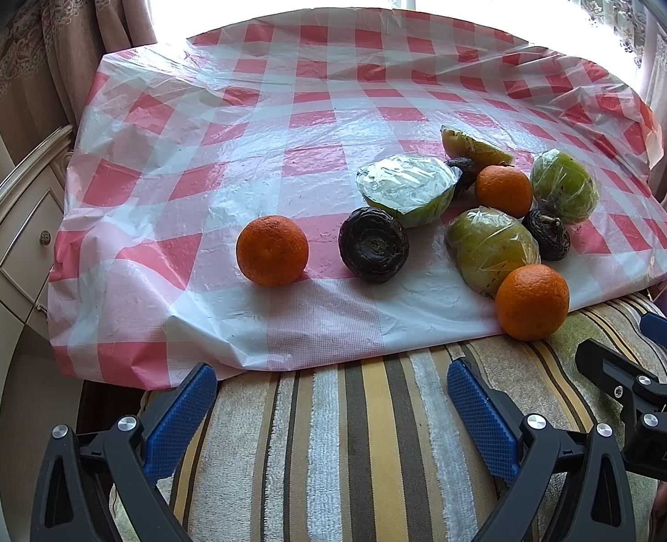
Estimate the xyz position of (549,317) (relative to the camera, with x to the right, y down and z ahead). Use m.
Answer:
(0.105, 0.021, 0.104)

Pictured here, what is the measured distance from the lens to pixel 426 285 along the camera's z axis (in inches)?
5.89

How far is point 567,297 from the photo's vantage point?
105 millimetres

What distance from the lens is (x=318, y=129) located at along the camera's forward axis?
0.944 ft

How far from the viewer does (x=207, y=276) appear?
0.541 ft

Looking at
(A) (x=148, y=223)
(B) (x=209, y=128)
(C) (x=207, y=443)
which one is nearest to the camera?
(C) (x=207, y=443)

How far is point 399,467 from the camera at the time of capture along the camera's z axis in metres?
0.085

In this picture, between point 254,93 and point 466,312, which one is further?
point 254,93

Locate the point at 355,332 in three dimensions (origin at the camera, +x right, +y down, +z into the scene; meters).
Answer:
(0.011, 0.030, 0.133)

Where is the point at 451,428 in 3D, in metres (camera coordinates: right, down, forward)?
(0.049, 0.064, 0.094)

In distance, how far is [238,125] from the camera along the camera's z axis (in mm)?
326

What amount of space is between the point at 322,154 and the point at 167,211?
6.04 inches

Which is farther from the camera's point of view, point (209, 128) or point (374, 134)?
point (209, 128)

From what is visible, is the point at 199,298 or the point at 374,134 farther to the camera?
the point at 374,134

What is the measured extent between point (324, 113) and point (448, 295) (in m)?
0.290

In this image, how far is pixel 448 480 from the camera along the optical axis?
0.077 meters

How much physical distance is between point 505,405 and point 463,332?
0.060m

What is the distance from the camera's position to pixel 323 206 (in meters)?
0.197

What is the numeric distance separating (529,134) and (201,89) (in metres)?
0.479

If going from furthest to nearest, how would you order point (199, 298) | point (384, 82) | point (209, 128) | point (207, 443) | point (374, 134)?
point (384, 82)
point (209, 128)
point (374, 134)
point (199, 298)
point (207, 443)

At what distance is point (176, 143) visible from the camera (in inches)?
11.13

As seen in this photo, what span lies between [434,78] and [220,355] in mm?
613

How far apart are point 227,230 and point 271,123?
20.4 cm
